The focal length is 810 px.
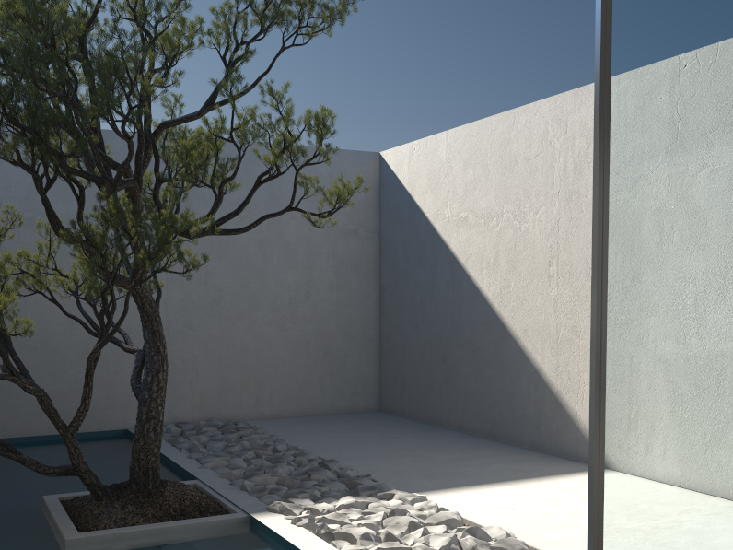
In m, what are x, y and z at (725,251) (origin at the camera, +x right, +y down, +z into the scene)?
(1.13, -0.07, 2.63)

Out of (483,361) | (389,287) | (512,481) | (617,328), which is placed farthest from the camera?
(389,287)

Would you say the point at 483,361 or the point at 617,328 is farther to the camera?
the point at 483,361

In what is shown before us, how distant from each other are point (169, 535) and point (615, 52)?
3253 millimetres

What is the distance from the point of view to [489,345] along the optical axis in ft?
23.1

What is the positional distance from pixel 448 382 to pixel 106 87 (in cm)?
483

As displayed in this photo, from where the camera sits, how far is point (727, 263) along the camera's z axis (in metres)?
2.64

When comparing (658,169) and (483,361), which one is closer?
(658,169)

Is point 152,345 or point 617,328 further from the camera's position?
point 152,345

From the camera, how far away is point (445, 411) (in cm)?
762

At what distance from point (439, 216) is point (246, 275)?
6.47 feet

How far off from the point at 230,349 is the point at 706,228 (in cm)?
592

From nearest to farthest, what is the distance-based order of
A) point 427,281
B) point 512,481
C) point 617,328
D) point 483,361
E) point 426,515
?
point 617,328 < point 426,515 < point 512,481 < point 483,361 < point 427,281

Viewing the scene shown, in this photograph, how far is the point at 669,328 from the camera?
2514 millimetres

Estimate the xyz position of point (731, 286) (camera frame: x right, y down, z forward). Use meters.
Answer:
(1.16, 0.04, 2.65)

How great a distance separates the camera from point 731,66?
2.65m

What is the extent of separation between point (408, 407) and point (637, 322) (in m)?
5.88

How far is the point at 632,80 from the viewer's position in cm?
245

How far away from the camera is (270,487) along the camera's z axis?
513 cm

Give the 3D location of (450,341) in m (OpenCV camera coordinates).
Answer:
(0.78, 0.62, 7.56)

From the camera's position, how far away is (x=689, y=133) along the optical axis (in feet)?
8.40

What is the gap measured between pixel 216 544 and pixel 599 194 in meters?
2.78

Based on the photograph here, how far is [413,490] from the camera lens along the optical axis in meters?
5.10
